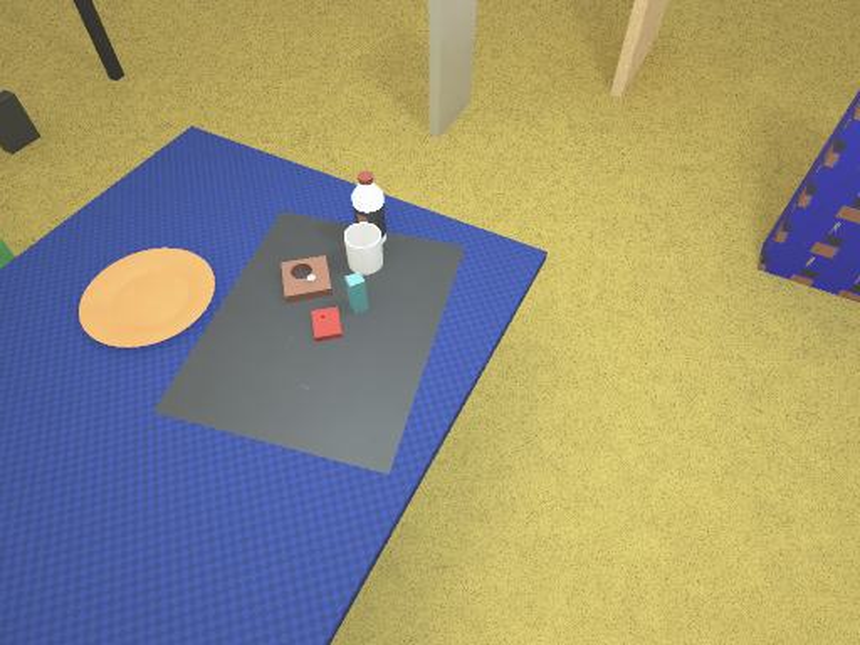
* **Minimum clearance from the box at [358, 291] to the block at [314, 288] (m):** 0.044
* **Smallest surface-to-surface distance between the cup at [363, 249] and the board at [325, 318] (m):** 0.104
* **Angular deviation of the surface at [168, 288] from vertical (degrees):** 90
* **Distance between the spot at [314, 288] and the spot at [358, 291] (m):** 0.112
